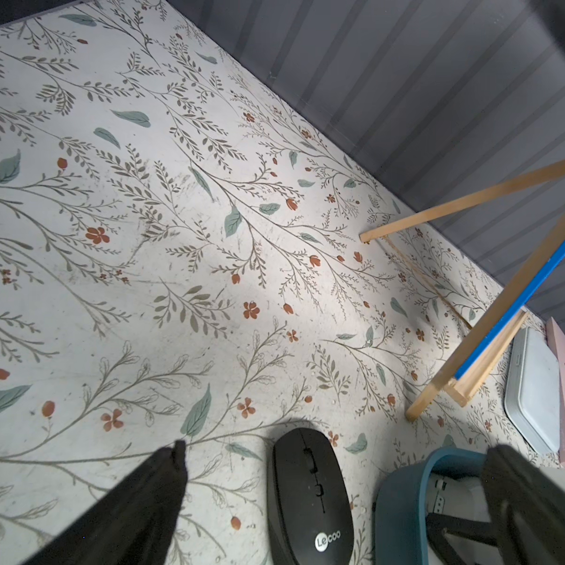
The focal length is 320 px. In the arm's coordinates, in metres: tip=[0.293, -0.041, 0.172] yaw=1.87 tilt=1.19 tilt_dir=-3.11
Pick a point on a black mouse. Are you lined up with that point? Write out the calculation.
Black mouse: pixel (310, 514)
Where the gripper would land if it went straight down: (190, 501)
Gap right in the image ≈ 0.073 m
Gap up in the image ≈ -0.006 m
Image right, in the arm's axes = (cos(yaw), sin(yaw)) = (cos(1.87), sin(1.87)) = (-0.295, 0.956)
Image up, in the arm's axes = (-sin(yaw), cos(yaw)) = (-0.956, -0.295)
Move = gap right × image right + gap up × image up = 0.073 × (-0.295, 0.956) + (-0.006) × (-0.956, -0.295) = (-0.016, 0.072) m
Target = tip + move = (0.293, -0.041) + (-0.016, 0.072) = (0.277, 0.031) m
Distance to move = √((-0.016)² + 0.072²) = 0.074 m
Lined up (within 0.02 m)? 0.074 ≥ 0.02, so no
